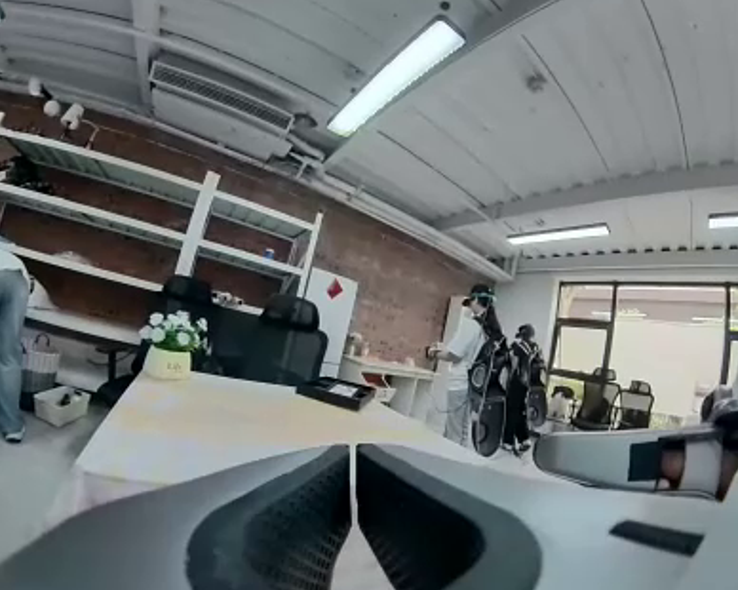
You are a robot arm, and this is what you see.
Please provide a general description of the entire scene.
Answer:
The photograph shows an indoor workspace with a brick wall, pale shelving, dark office chairs and a light-coloured table in the foreground. Several people are standing in the room, some of them wearing dark equipment on their backs. Ceiling lights and large windows illuminate the space.
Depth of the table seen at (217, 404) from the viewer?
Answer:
1.9 feet.
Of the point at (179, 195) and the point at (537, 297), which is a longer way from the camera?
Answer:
The point at (537, 297).
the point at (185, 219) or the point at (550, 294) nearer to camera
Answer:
The point at (185, 219).
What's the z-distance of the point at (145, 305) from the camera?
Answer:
7.1 feet.
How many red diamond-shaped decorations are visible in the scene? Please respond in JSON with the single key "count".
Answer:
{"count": 1}
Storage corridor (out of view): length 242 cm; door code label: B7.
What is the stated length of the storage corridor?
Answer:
The stated length of the storage corridor is 242 cm.
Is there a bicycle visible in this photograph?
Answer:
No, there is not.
